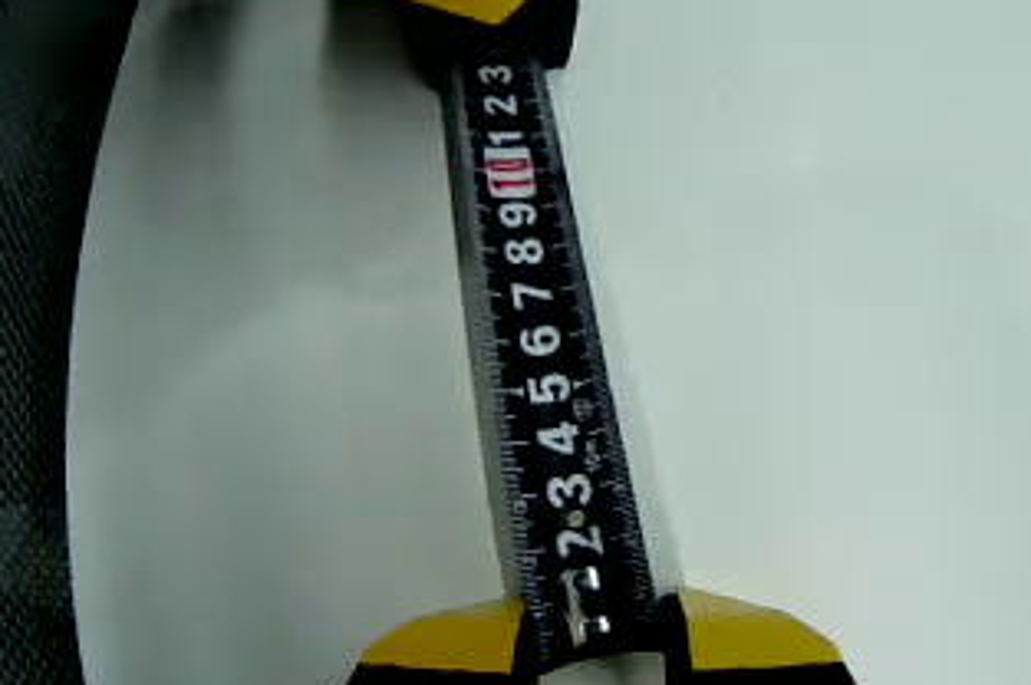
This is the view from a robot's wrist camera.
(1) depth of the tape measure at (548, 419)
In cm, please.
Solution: 13
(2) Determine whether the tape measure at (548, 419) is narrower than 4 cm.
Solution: Yes.
